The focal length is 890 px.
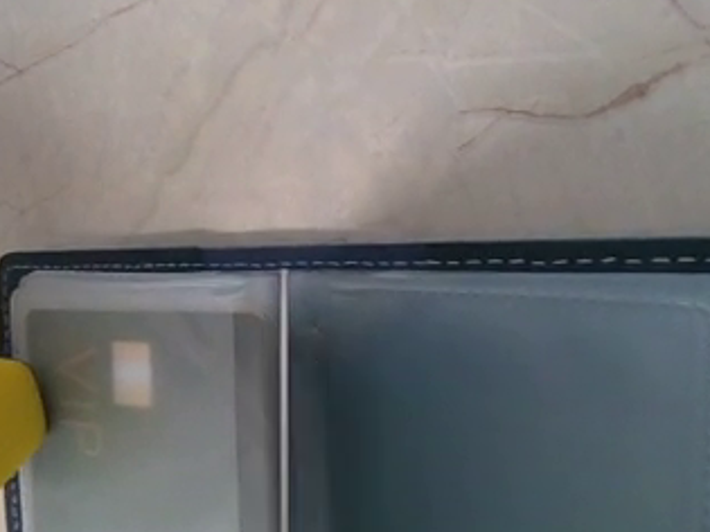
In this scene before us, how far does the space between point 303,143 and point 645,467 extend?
0.233ft

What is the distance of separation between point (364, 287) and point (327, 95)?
0.031 meters

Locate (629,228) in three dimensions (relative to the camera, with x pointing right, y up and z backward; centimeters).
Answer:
(3.5, 0.5, -11.8)

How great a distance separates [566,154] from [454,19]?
2.6 cm

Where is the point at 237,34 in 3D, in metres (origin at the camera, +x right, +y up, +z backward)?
(-0.020, 0.039, -0.151)

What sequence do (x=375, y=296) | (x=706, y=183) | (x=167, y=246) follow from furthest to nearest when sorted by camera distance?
(x=167, y=246) → (x=375, y=296) → (x=706, y=183)

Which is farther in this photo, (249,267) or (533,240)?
(249,267)

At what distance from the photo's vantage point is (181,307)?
0.154 m

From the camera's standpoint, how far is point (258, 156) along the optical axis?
0.491 feet

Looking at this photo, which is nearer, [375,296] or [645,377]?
[645,377]

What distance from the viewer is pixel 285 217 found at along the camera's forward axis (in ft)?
0.483

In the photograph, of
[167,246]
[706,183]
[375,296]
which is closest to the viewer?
[706,183]

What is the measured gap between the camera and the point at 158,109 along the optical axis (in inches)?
6.38

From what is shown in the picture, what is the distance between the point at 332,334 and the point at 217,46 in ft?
0.180

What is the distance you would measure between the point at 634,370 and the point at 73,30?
124 millimetres

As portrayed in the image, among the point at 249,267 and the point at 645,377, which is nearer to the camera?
the point at 645,377

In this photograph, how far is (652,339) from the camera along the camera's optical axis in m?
0.114

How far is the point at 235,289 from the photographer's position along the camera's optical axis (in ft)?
0.482

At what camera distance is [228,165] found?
0.504 ft

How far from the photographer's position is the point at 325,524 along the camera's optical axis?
139 mm

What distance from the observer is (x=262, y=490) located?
0.475 ft

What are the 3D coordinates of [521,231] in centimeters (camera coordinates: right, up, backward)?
(2.3, 0.5, -12.5)

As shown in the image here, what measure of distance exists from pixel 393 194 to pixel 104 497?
84mm
